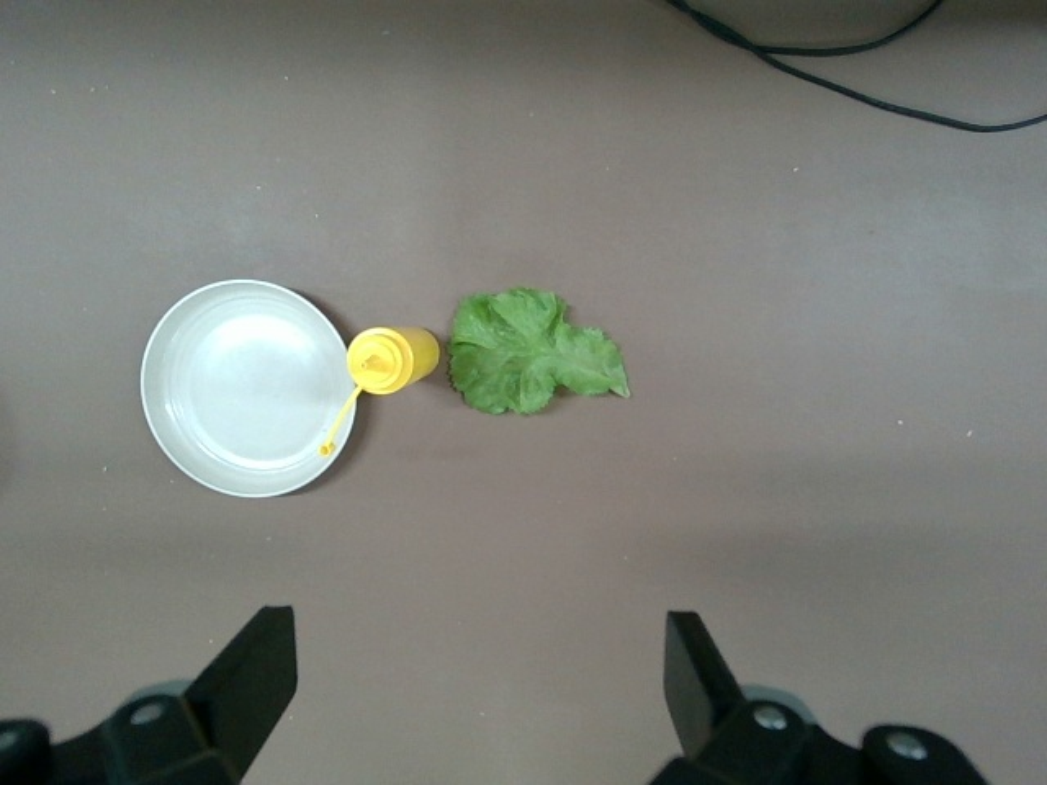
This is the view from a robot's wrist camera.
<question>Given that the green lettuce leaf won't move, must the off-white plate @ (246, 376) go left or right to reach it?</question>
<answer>Right</answer>
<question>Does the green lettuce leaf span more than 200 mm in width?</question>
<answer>No</answer>
